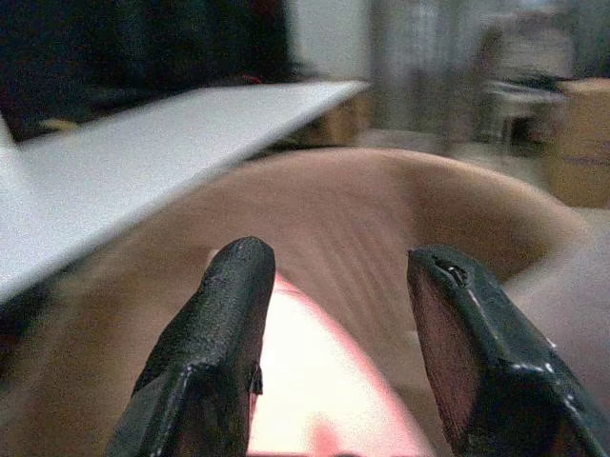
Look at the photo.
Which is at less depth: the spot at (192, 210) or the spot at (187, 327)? The spot at (187, 327)
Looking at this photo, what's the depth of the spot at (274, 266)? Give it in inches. About 4.0 in
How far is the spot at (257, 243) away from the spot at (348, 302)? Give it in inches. About 19.8 in
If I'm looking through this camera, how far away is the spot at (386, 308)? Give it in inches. About 25.1 in
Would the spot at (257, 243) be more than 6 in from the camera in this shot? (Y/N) N
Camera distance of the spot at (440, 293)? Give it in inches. About 3.0 in
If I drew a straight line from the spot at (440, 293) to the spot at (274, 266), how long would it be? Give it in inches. About 1.7 in
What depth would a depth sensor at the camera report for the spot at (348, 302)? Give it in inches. About 22.8 in
